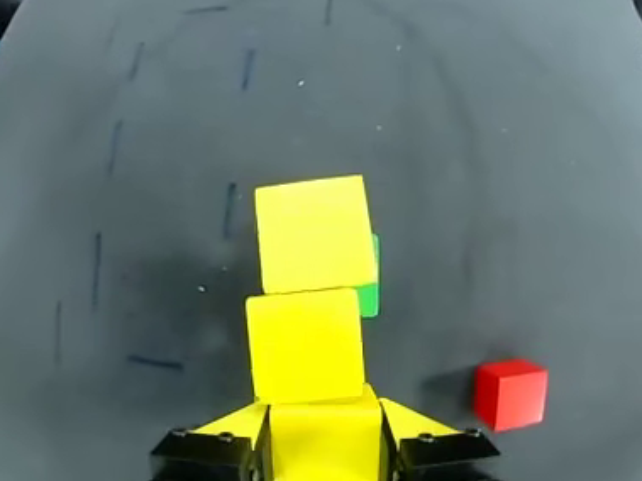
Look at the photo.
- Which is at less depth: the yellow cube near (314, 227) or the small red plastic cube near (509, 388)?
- The yellow cube, it seems.
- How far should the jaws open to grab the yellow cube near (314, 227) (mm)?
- 31 millimeters, roughly.
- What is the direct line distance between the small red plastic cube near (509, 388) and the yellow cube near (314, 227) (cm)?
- roughly 13.0 centimeters
